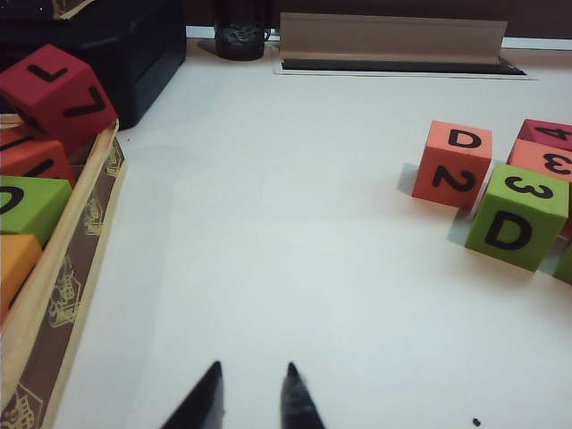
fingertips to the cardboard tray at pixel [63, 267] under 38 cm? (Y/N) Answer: Y.
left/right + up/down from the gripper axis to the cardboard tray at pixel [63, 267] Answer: 11.5 cm left, 5.1 cm down.
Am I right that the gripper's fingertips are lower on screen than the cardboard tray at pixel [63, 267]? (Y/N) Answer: Y.
